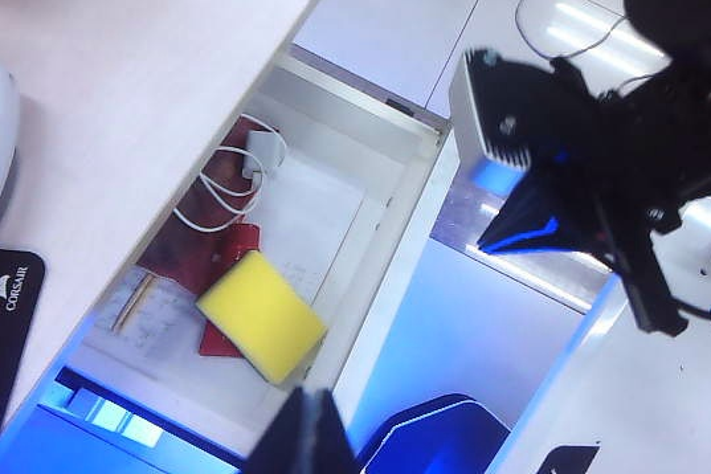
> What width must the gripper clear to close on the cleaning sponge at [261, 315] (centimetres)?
6.9
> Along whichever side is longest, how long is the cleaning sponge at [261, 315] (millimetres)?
109
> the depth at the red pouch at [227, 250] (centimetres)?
58.6
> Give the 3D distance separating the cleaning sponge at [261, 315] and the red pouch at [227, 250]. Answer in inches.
3.2
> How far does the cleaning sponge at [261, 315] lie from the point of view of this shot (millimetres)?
537
